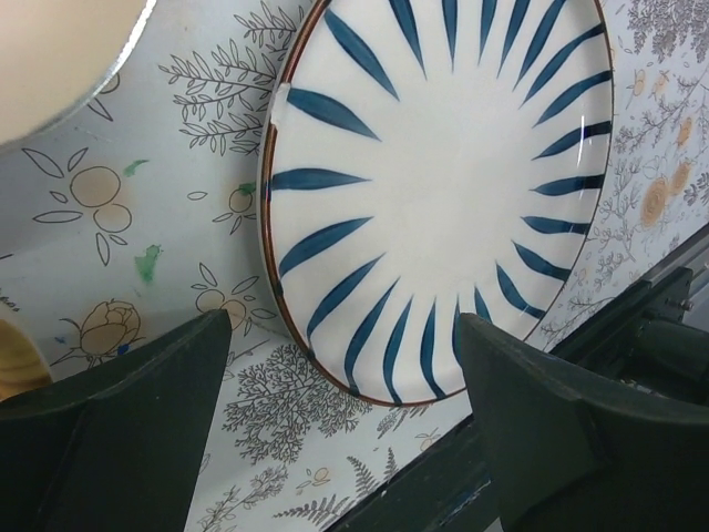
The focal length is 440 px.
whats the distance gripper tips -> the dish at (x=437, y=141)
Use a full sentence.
From the end effector fingertips to the dish at (x=437, y=141) it is 8.6 centimetres.

